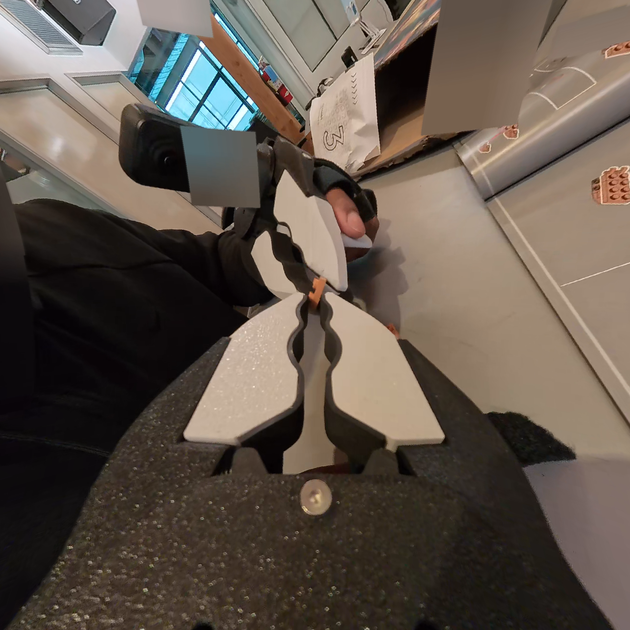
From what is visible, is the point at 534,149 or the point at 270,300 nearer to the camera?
the point at 534,149

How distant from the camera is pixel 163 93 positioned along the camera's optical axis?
13.737 ft

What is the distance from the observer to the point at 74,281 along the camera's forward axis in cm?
23.3

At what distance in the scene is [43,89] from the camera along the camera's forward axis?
7.461 ft

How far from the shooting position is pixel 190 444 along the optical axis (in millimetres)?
62

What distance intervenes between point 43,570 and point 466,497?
22.9 cm

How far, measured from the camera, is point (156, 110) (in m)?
0.17

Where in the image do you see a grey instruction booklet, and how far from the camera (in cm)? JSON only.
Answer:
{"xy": [579, 170], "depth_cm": 15.5}

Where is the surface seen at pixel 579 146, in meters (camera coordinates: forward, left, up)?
(0.162, -0.162, 0.103)

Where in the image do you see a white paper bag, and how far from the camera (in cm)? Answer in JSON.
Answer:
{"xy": [347, 119], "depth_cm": 37.4}

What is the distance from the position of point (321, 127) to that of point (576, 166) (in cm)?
36.0

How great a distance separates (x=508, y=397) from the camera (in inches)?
4.87

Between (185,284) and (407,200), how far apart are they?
263 millimetres

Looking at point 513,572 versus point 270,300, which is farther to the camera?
point 270,300

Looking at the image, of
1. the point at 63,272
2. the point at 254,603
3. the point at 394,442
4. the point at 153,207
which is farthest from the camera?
the point at 153,207

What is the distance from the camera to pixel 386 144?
0.39m

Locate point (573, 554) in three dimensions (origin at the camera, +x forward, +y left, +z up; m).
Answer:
(0.088, -0.086, -0.080)

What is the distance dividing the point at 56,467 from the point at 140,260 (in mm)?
200

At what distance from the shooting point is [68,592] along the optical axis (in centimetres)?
4.1
